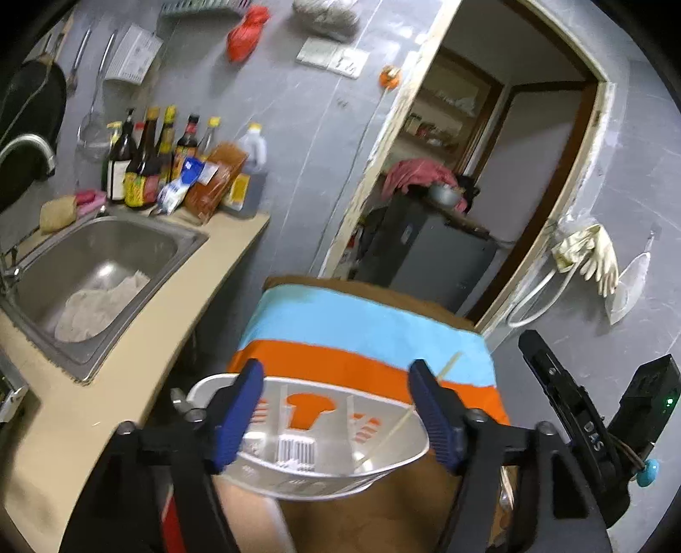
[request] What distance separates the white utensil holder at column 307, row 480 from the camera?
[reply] 6.0 in
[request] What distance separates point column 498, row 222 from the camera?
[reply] 50.3 in
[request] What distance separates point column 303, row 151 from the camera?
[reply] 24.7 in
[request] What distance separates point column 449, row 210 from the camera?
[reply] 50.6 in
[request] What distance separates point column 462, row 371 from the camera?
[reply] 18.6 in
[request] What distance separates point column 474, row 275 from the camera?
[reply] 50.6 in
